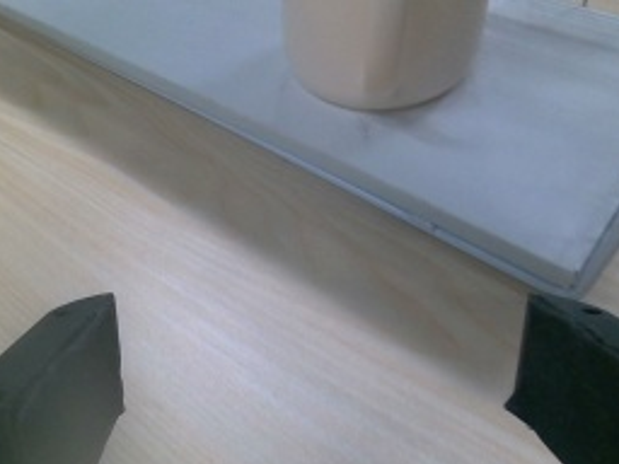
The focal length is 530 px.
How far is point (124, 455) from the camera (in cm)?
16.7
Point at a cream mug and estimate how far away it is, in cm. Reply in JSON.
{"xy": [380, 54], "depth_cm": 19.5}
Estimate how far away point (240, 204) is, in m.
0.222
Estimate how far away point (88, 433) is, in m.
0.085
